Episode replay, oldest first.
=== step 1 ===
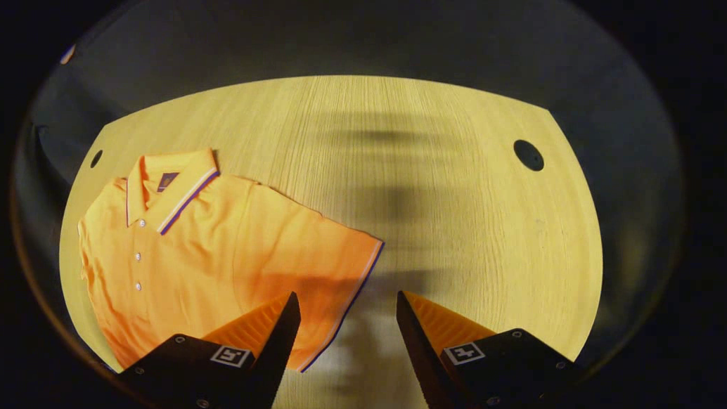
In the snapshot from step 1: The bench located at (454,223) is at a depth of 8.1 inches.
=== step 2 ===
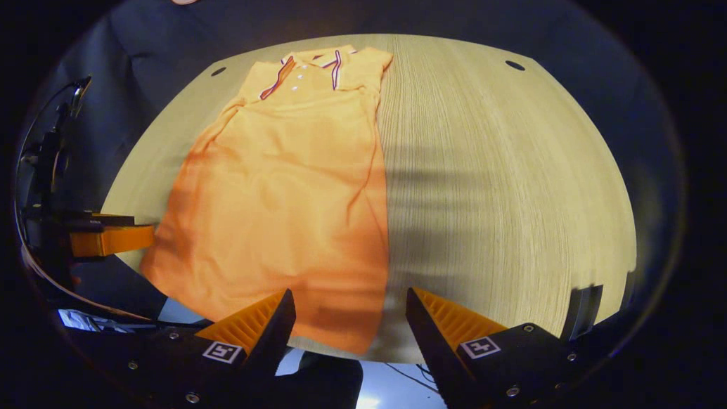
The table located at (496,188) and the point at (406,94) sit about 8.1 inches from each other.
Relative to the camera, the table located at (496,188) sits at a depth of 8.6 inches.
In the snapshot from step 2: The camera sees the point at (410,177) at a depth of 9.3 inches.
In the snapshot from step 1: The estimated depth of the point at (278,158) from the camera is 9.1 inches.
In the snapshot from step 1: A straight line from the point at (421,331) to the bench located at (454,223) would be 5.3 inches long.
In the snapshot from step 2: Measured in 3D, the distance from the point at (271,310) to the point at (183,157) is 13.0 inches.
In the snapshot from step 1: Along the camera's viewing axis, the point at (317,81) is 11.5 inches out.
